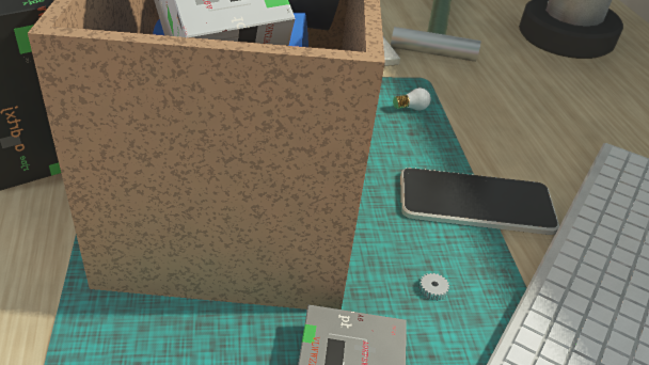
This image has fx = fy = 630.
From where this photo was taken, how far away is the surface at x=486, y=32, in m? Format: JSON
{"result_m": 0.895}
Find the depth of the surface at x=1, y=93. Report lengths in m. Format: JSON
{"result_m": 0.509}
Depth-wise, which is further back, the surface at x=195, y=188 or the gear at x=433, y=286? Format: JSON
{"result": "gear at x=433, y=286"}
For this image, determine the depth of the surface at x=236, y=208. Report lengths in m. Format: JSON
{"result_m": 0.424}
